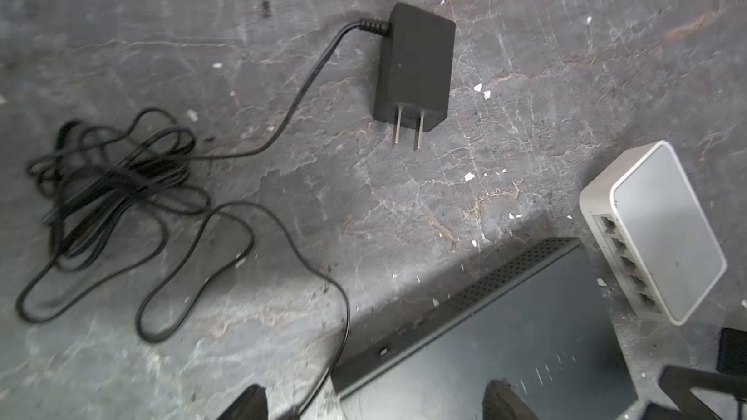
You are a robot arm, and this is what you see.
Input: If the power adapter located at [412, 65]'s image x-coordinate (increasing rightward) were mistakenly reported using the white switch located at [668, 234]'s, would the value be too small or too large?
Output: Too large
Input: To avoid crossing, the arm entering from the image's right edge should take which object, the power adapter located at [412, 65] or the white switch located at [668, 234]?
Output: The white switch
